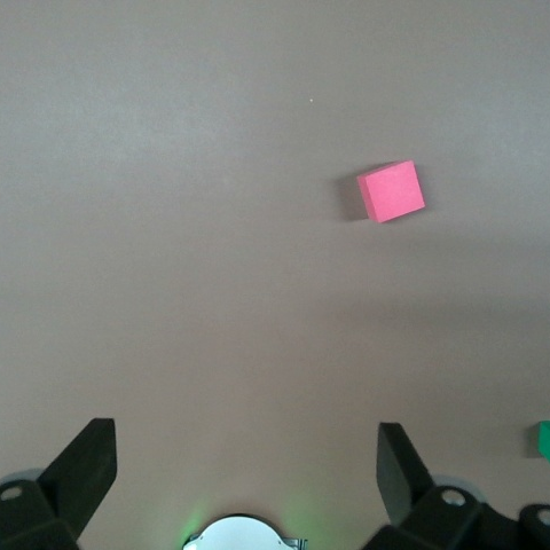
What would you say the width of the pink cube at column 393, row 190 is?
68 mm

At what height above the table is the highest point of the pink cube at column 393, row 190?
61 mm

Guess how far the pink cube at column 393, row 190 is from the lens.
533 mm

